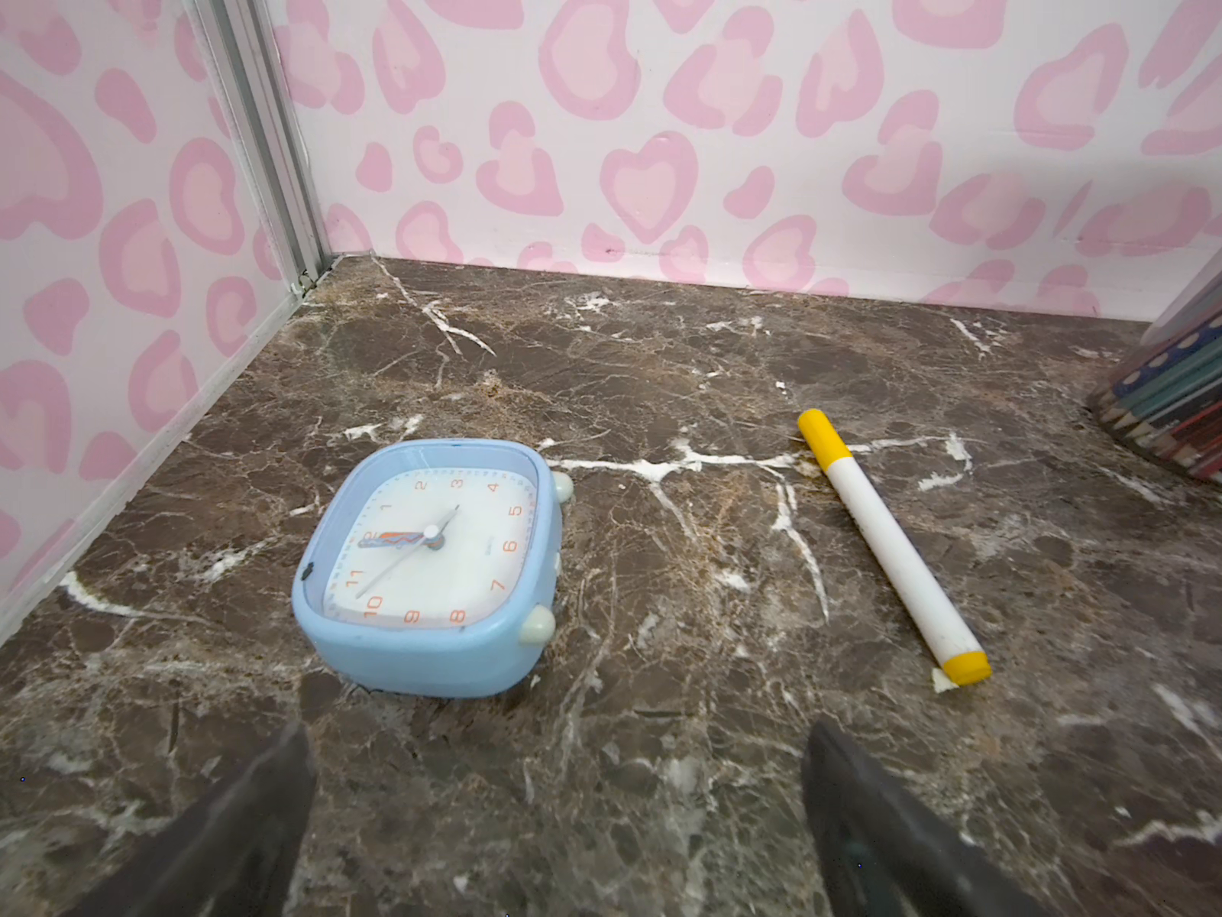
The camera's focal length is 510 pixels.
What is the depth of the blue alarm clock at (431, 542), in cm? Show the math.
Physical size ≈ 9.5 cm
Edge pixels: (413, 693), (444, 439)
Size in the image = √((444 − 413)² + (693 − 439)²) = 256 px
Depth = focal length × physical size / size in the image = 510 × 9.5 / 256 = 18.9 cm
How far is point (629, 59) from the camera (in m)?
0.351
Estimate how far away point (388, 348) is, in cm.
34.1
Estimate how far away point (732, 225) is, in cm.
41.1
